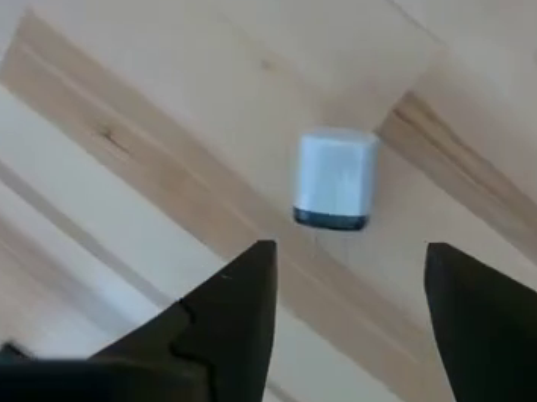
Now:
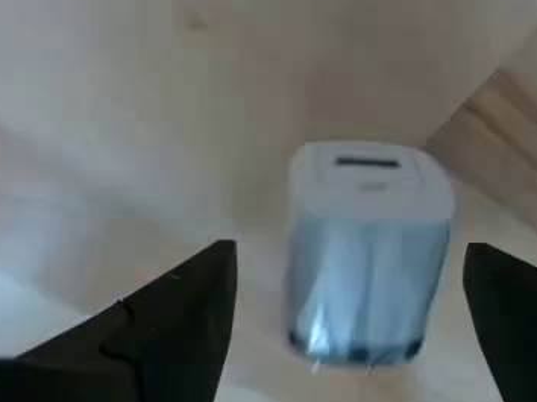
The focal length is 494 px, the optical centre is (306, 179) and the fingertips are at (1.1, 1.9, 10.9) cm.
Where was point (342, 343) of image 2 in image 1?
[318, 214]
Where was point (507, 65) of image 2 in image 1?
[412, 89]
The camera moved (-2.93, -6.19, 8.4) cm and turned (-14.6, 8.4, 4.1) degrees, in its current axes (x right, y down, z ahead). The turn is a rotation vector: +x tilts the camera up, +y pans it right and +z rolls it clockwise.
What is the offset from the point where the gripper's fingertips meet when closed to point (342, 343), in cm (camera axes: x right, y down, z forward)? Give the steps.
In image 1: (318, 214)
Lens distortion: small
Corrected for the turn = (318, 214) rotated by (14.6, -8.4, -4.1) degrees = (243, 88)
Disparity in y = 88 - 343 = -255 px
Pixels from centre = 88 - 179 = -91 px
Depth = (focal length * move down - pixels from centre * move ahead) / disparity = (494 * (-6.19) - (-91) * 8.4) / (-255) = (-3057.86 - (-764.4)) / (-255) = -2293.46 / (-255) = 9.0 cm
Right of the camera = (x - centre x) * depth / focal length = (342 - 306) * 9.0 / 494 = 0.7 cm
Down from the camera = (y - centre y) * depth / focal length = (343 - 179) * 9.0 / 494 = 3.0 cm
From the fingertips = (right, down, depth) - fingertips = (0.7, 3.0, 9.0) - (1.1, 1.9, 10.9) = (-0.4, 1.1, -1.9) cm
Is that point where the fingertips would close? yes
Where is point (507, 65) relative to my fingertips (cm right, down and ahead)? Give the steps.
In image 1: (412, 89)
Lens distortion: small
Corrected for the turn = (412, 89) rotated by (14.6, -8.4, -4.1) degrees = (332, -53)
Disparity in x = 332 - 507 = -175 px
Pixels from centre = 332 - 306 = 26 px
Depth = (focal length * move right - pixels from centre * move ahead) / disparity = (494 * (-2.93) - 26 * 8.4) / (-175) = (-1447.42 - 218.4) / (-175) = -1665.82 / (-175) = 9.5 cm
Right of the camera = (x - centre x) * depth / focal length = (507 - 306) * 9.5 / 494 = 3.9 cm
Down from the camera = (y - centre y) * depth / focal length = (65 - 179) * 9.5 / 494 = -2.2 cm
From the fingertips = (right, down, depth) - fingertips = (3.9, -2.2, 9.5) - (1.1, 1.9, 10.9) = (2.8, -4.1, -1.4) cm
Is that point where the fingertips would close? no
